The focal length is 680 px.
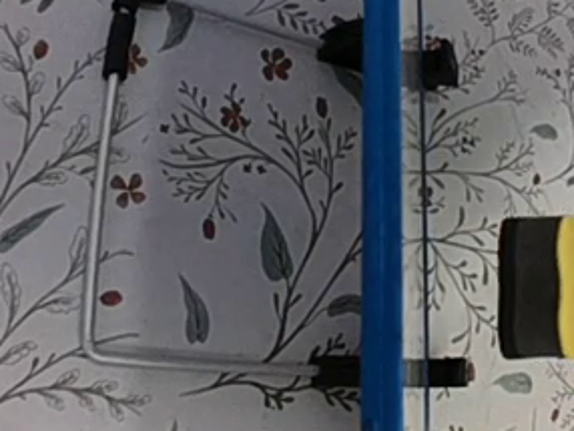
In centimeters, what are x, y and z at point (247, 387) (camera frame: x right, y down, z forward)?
(-1.6, 6.8, 26.6)

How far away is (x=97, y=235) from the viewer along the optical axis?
9.81 inches

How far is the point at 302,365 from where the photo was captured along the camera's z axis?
280mm

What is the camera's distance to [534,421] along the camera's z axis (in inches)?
13.28

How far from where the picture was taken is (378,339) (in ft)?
0.294

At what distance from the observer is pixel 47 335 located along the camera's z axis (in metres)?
0.232

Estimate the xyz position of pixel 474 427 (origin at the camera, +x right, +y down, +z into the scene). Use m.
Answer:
(0.089, 0.106, 0.318)

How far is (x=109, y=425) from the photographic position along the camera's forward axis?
236 millimetres

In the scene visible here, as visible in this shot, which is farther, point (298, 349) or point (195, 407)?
point (298, 349)

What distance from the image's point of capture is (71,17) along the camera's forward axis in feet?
0.851

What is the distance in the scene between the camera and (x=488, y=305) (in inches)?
13.32

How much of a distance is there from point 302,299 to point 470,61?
0.587 feet

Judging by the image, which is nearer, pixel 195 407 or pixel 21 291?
pixel 21 291

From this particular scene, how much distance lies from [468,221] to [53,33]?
0.720 ft

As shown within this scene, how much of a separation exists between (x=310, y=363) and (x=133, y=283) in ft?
0.265

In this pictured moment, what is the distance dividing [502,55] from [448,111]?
0.223 ft

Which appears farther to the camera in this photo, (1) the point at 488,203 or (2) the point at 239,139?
(1) the point at 488,203

